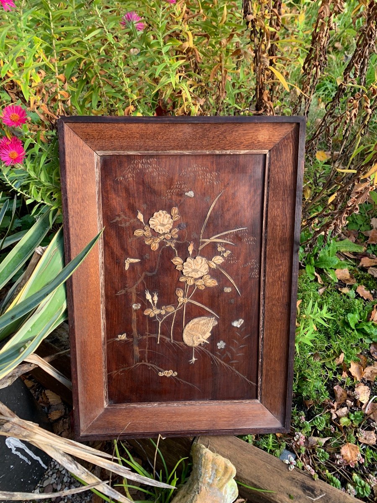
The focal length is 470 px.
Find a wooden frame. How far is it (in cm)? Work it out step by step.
Location: (274, 270)
Opposite edges: (181, 433), (183, 119)
Apparent span = √((183 - 181)² + (433 - 119)²) = 314 px
Actual span ≈ 58.0 cm
Distance from the camera = focal length · actual span / apparent span = 470 · 58.0 / 314 = 86.8 cm
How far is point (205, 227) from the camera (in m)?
0.858
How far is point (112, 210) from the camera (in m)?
0.848
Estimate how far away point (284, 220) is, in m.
0.857
